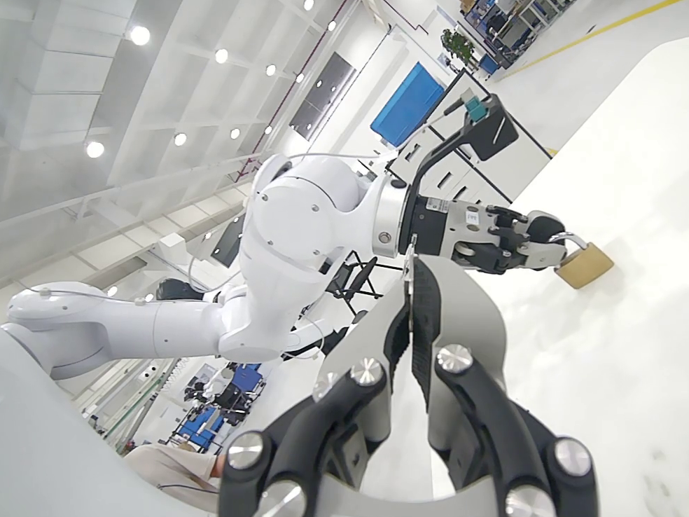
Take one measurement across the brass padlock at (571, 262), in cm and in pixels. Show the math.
Actual size ≈ 4.1 cm
Opposite edges: (558, 275), (591, 243)
Size in pixels = sqrt((591 - 558)^2 + (275 - 243)^2) = 46 px
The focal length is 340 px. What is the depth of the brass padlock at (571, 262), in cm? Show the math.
Depth = focal length * actual size / size in pixels = 340 * 4.1 / 46 = 30.3 cm
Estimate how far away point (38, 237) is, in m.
3.76
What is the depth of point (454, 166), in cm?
198.4
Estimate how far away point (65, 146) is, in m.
3.37
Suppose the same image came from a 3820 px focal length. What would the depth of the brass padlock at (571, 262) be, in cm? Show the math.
Depth = focal length * actual size / size in pixels = 3820 * 4.1 / 46 = 340.5 cm
